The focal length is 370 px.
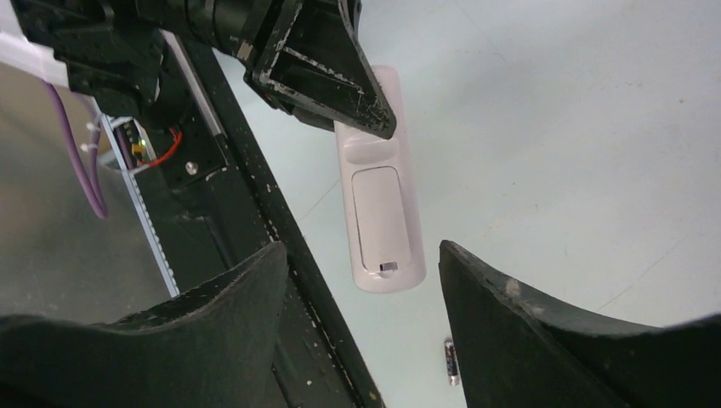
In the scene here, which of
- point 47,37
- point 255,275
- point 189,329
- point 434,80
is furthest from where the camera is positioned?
point 434,80

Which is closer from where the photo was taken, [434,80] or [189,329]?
[189,329]

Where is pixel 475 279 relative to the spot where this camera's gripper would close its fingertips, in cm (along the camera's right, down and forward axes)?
(3.1, 0.3, -5.0)

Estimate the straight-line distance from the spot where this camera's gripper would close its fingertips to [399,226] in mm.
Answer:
69

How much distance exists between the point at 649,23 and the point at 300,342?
55.0 centimetres

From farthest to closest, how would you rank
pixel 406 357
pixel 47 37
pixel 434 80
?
1. pixel 434 80
2. pixel 406 357
3. pixel 47 37

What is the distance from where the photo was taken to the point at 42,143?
45.4 centimetres

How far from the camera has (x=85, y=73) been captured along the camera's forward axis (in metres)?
0.307

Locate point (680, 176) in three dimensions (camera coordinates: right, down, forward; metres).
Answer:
(0.348, -0.032, 0.396)

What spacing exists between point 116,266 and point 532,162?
0.488 meters

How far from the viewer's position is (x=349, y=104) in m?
0.213

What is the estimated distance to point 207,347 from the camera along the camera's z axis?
0.073 m

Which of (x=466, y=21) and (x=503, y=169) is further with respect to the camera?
(x=466, y=21)

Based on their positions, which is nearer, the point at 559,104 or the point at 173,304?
the point at 173,304

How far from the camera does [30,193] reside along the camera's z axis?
17.35 inches

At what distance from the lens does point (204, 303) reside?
0.082 metres

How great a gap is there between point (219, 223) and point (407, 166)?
0.277 meters

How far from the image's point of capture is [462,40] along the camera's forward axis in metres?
0.447

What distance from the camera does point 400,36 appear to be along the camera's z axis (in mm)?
454

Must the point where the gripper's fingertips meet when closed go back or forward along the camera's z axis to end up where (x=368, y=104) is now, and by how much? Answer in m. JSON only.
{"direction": "forward", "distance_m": 0.063}

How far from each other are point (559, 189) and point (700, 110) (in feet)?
0.615

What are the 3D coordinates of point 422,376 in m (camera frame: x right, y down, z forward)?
(0.061, 0.176, 0.373)

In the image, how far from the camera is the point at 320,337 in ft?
1.270

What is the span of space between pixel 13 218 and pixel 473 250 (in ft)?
1.778

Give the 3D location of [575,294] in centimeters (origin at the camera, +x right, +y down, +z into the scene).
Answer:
(22.1, 9.3, 37.9)

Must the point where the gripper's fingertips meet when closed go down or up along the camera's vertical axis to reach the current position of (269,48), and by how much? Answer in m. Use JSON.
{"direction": "up", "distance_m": 0.106}

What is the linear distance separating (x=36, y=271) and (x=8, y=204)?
0.313 ft
